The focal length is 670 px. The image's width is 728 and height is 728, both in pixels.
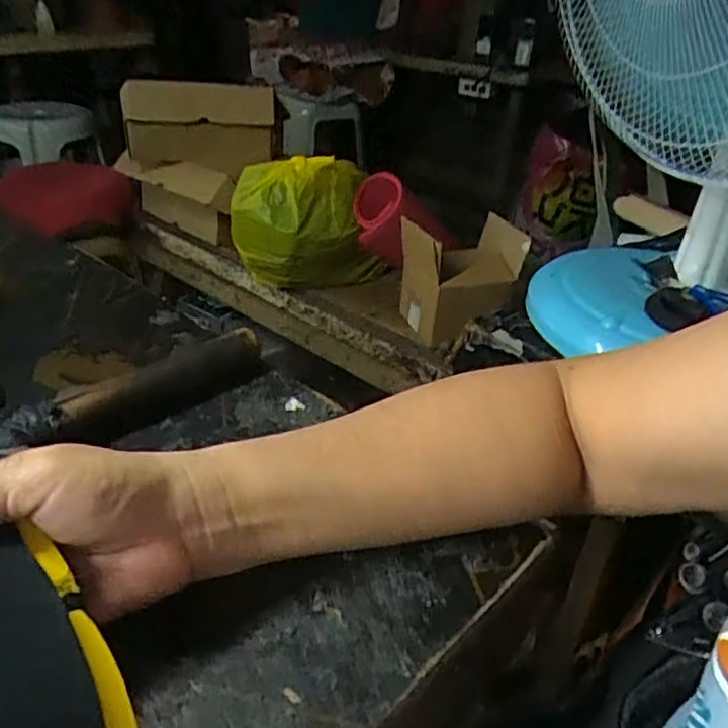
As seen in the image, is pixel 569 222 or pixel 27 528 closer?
pixel 27 528

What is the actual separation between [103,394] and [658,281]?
0.582 meters

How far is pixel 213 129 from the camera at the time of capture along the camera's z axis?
1.321 meters

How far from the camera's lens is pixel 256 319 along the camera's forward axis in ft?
4.111

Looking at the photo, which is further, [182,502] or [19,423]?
[19,423]

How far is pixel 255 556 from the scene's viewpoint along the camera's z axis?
0.310 meters

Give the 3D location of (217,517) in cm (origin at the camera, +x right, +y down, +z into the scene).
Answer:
(-6.4, 6.7, 29.5)

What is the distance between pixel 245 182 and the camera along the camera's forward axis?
108.2 centimetres

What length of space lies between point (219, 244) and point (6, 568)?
1119 mm

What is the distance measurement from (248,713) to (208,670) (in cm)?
2.7

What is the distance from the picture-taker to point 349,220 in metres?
1.100

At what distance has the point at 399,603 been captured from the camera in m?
0.315

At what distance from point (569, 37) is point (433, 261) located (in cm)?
34.9

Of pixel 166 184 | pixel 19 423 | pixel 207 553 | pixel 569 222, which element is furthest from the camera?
pixel 569 222

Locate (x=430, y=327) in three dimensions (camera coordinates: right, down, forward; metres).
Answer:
(0.098, -0.055, 1.001)

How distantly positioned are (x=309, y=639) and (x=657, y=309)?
52.9 centimetres

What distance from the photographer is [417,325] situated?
107.2 centimetres

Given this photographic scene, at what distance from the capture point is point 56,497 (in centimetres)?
26.0

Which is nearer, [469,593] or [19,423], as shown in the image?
[469,593]

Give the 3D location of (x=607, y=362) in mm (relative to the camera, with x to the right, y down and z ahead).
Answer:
(128, -1, 354)

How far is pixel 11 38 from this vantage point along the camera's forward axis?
2.322 metres

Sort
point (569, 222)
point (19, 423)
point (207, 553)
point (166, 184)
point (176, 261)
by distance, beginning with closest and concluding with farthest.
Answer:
point (207, 553) → point (19, 423) → point (166, 184) → point (176, 261) → point (569, 222)

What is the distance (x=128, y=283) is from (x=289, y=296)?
609 mm
